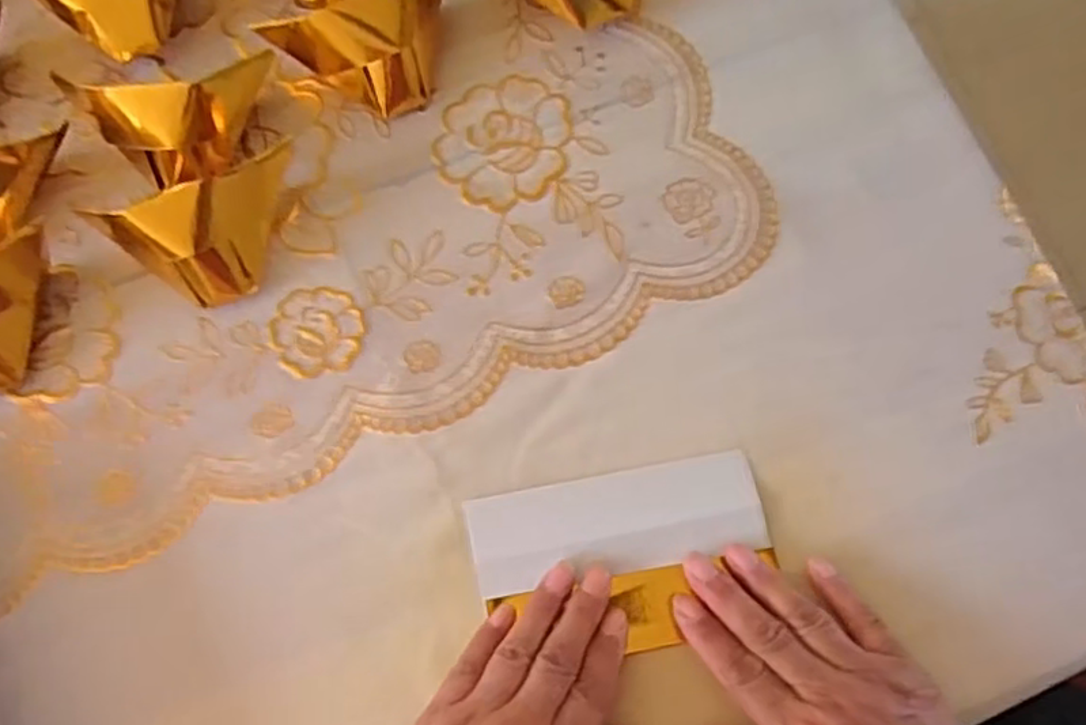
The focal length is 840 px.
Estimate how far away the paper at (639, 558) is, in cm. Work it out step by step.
Opposite edges: (478, 591), (770, 536)
Real size ≈ 13.8 cm
Size in pixels = √((770 − 478)² + (591 − 536)²) = 297 px
Distance from the camera = focal length × real size ÷ size in pixels = 840 × 13.8 ÷ 297 = 39.0 cm
